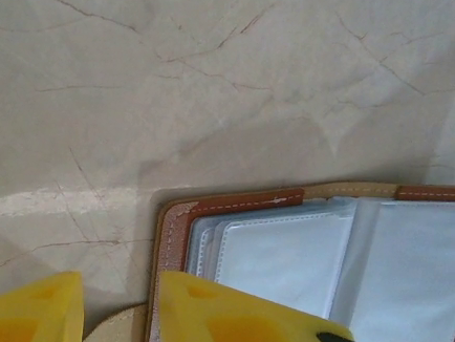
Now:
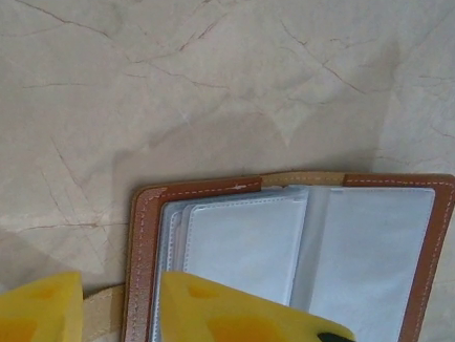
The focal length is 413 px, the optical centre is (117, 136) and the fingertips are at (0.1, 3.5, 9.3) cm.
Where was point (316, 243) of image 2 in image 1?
[360, 262]
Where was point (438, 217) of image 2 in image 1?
out of view
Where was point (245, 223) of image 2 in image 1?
[284, 241]
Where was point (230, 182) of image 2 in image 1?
[268, 194]
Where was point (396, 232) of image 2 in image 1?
[451, 250]
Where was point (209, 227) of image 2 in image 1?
[243, 245]
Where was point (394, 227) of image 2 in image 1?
[449, 245]
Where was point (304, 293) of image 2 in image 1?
[343, 313]
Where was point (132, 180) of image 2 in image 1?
[159, 194]
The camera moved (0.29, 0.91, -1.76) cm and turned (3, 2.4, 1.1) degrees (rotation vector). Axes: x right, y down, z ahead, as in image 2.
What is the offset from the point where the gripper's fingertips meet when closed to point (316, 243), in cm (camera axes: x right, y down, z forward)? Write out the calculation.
Same point in image 1: (360, 262)
Lens distortion: small
With the camera's turn undone = (360, 262) rotated by (-3, -2.4, -1.1) degrees = (344, 278)
Parallax in y = 278 − 243 = 35 px
Pixels from centre = 278 − 136 = 142 px
Depth = (focal length × move down − pixels from centre × move ahead) / parallax = (413 × 0.91 − 142 × (-1.76)) / 35 = (375.83 − (-249.92)) / 35 = 625.75 / 35 = 17.9 cm
Right of the camera = (x − centre x) × depth / focal length = (316 − 117) × 17.9 / 413 = 8.6 cm
Down from the camera = (y − centre y) × depth / focal length = (243 − 136) × 17.9 / 413 = 4.6 cm
Offset = (right, down, depth) − fingertips = (8.6, 4.6, 17.9) − (0.1, 3.5, 9.3) = (8.5, 1.1, 8.6) cm
If I closed now, would that point be between the fingertips? no
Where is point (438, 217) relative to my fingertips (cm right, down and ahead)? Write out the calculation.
Same point in image 1: out of view, so can't triangulate
Depth ≈ 19.1 cm
Right of the camera ≈ 15.1 cm
Down from the camera ≈ 3.8 cm
Offset = (right, down, depth) − fingertips = (15.1, 3.8, 19.1) − (0.1, 3.5, 9.3) = (15.0, 0.3, 9.8) cm
If I closed now, would that point be between the fingertips? no
